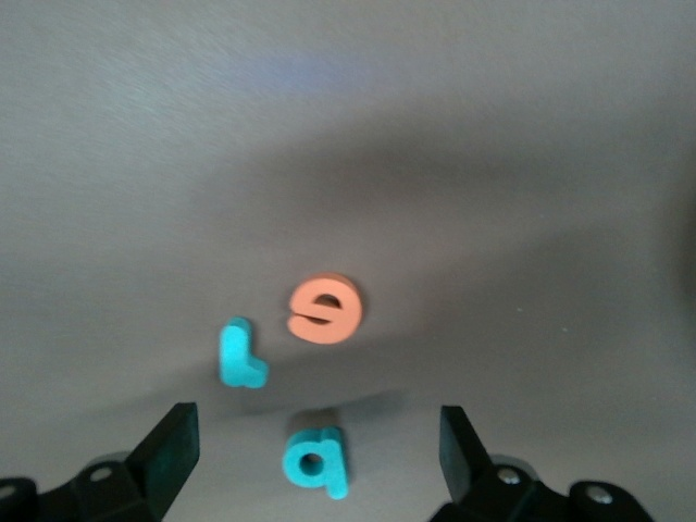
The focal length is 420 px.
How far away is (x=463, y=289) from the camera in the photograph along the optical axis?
15.8 cm

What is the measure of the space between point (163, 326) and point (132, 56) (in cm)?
9.4

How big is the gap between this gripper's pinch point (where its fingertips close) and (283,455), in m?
0.03

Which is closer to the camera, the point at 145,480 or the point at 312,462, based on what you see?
the point at 145,480

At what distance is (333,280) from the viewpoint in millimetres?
148

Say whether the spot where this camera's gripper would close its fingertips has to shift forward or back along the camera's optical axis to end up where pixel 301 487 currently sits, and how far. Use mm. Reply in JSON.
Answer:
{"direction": "forward", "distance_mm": 21}

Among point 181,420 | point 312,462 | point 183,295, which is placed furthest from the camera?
point 312,462

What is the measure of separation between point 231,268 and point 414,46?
0.10m

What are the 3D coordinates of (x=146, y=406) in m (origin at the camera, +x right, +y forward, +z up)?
(-0.083, 0.169, -0.058)

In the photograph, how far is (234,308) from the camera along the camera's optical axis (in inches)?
6.21

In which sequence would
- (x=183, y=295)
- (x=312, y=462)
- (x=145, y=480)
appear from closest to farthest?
(x=145, y=480)
(x=183, y=295)
(x=312, y=462)

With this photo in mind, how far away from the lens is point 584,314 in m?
0.16

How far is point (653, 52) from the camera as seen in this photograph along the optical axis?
0.440ft

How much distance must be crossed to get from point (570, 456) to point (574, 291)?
0.08 meters

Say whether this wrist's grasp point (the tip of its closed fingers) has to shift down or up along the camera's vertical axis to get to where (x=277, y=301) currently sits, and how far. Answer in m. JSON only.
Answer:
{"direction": "up", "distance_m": 0.045}

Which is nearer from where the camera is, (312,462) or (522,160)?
(522,160)

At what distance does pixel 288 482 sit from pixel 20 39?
0.19 meters

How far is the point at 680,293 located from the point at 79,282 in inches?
8.90

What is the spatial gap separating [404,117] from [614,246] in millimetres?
91

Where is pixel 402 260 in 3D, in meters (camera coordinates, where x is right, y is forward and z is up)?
(0.019, 0.154, 0.001)

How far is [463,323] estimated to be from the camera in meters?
0.16

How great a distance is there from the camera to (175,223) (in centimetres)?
14.7

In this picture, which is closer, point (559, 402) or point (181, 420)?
point (181, 420)

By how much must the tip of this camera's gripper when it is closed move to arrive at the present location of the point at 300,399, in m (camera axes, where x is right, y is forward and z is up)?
(-0.010, 0.007, 0.004)

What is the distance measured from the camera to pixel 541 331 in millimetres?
164

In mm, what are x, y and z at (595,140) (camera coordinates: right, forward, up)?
(83, 142, 42)

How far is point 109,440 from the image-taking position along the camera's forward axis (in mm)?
174
